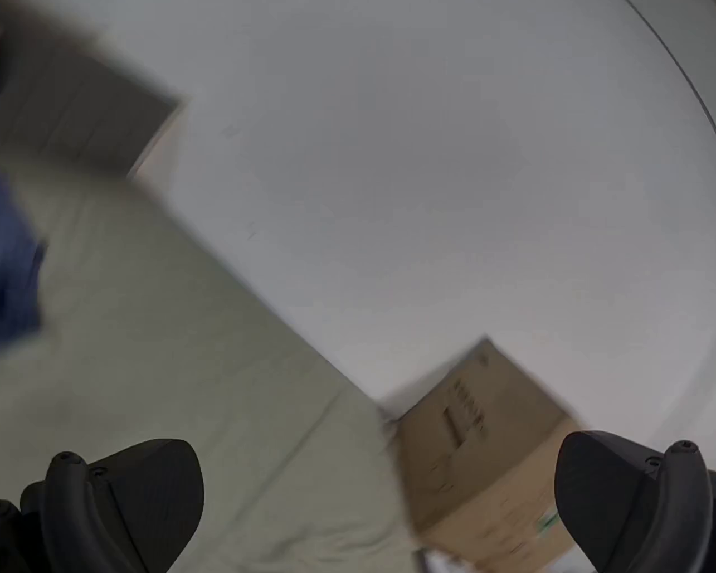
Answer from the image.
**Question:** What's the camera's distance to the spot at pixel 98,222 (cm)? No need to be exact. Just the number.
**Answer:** 57

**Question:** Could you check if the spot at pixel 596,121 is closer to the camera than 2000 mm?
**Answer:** yes

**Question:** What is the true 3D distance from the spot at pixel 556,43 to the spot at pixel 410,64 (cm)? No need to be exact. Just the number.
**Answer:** 75

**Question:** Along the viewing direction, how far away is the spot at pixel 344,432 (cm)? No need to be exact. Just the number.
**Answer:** 83

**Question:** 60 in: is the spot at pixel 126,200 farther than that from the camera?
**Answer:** no

